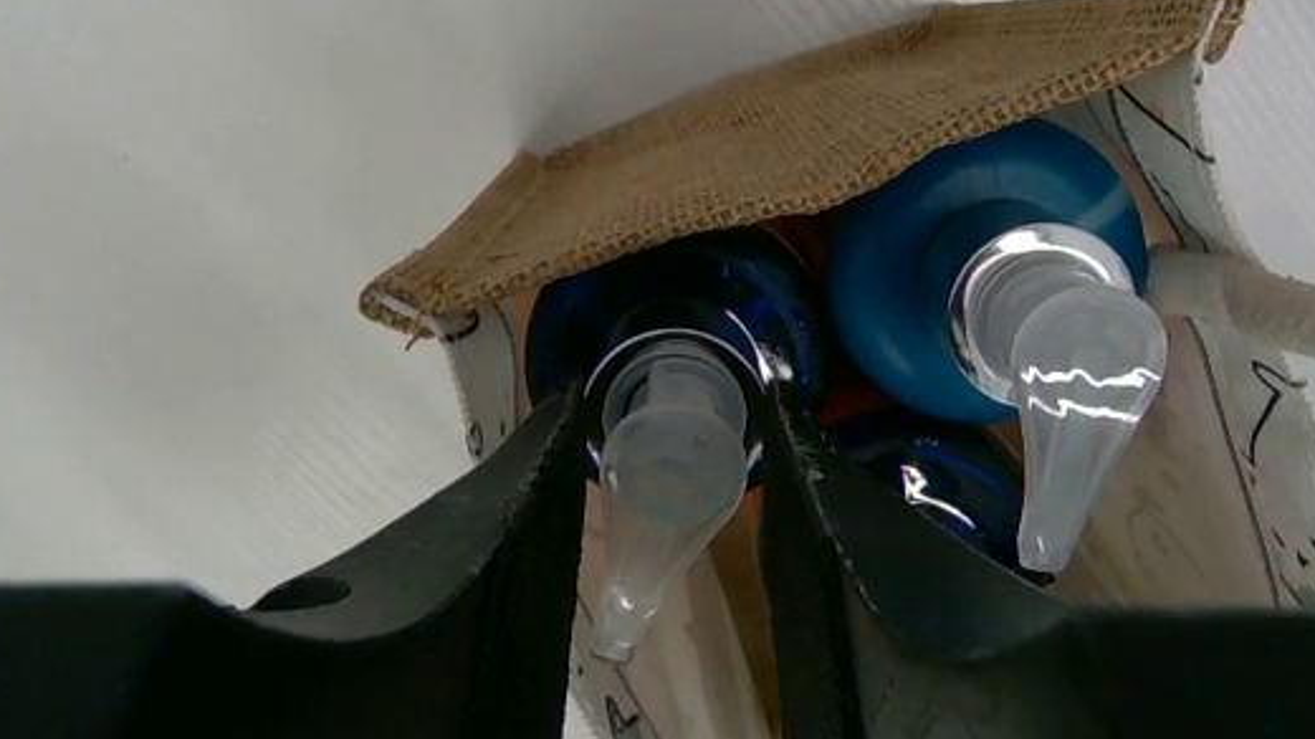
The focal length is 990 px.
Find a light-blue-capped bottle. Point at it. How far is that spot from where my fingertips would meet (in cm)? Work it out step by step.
Where the fingertips would meet: pixel (673, 396), depth ≈ 14.9 cm
Light-blue-capped bottle: pixel (987, 277), depth ≈ 13.8 cm
Forward = object depth - fingertip depth = 13.8 - 14.9 = -1.1 cm
Right of the fingertips ≈ 4.4 cm
Down from the fingertips ≈ -1.8 cm
Distance = sqrt(forward^2 + right^2 + down^2) = sqrt((-1.1)^2 + 4.4^2 + (-1.8)^2) = 4.9 cm
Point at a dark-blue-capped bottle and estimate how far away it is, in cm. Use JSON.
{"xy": [694, 327], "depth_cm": 15.5}
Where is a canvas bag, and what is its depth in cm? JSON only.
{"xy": [1217, 512], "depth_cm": 19.5}
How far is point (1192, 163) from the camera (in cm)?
15.0
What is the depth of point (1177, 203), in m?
0.16
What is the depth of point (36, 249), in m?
0.30
